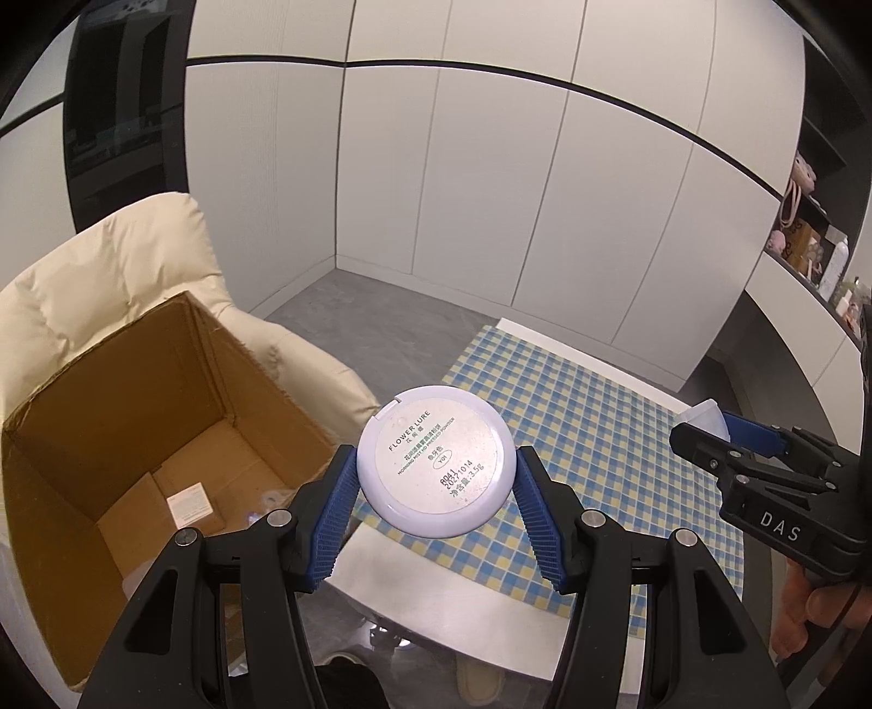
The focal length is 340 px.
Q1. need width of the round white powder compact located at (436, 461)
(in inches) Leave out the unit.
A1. 2.2

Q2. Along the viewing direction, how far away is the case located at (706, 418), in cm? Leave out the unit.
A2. 15.8

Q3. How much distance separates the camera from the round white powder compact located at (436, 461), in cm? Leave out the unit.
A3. 10.9

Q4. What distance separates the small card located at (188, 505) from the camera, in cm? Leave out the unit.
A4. 27.3

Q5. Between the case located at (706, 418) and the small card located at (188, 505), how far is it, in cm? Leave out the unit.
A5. 47.2

